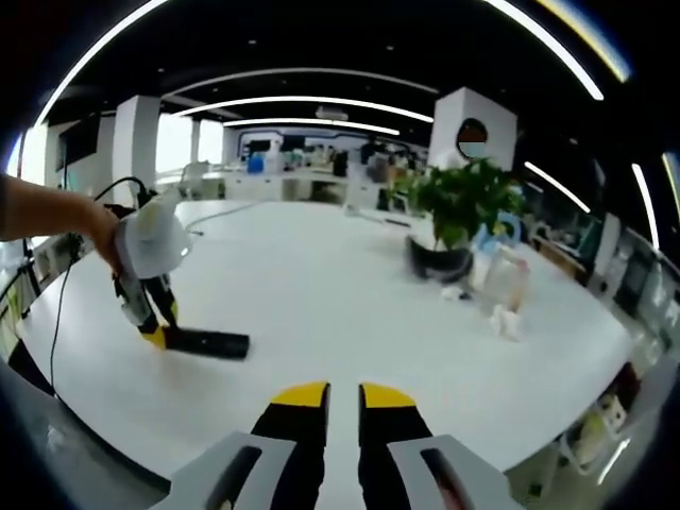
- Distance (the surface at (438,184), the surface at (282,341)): 51.1 centimetres
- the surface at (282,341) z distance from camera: 29.2 centimetres
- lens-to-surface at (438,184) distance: 50.7 centimetres
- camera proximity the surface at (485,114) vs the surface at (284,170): The surface at (485,114)
